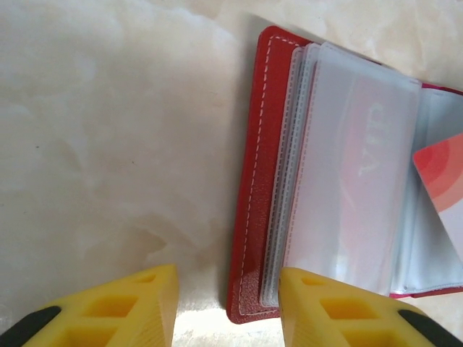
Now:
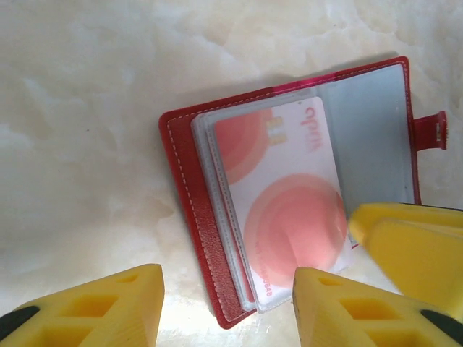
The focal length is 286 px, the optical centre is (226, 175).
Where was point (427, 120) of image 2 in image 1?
out of view
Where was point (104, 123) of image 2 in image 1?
[60, 136]
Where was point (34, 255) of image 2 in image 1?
out of view
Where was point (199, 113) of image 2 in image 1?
moved
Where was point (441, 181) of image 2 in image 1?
out of view
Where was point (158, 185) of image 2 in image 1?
[141, 211]
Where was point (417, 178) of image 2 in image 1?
out of view
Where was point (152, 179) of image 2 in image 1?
[132, 204]
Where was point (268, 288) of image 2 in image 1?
hidden
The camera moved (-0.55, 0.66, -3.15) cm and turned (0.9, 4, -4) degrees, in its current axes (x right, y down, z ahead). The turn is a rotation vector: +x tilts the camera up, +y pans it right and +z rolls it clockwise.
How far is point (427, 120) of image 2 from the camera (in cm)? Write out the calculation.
In image 1: out of view, so can't triangulate
Depth ~ 17.1 cm
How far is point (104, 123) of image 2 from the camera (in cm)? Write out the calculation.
In image 1: (60, 136)
Lens distortion: small
Without the rotation = (60, 136) rotated by (-0.9, -4, 4) degrees = (36, 126)
Parallax in x = 36 - 104 = -68 px
Pixels from centre = 36 - 226 = -190 px
Depth = (focal length * move right - pixels from centre * move ahead) / parallax = (286 * (-0.55) - (-190) * (-3.15)) / (-68) = (-157.3 - 598.5) / (-68) = -755.8 / (-68) = 11.1 cm
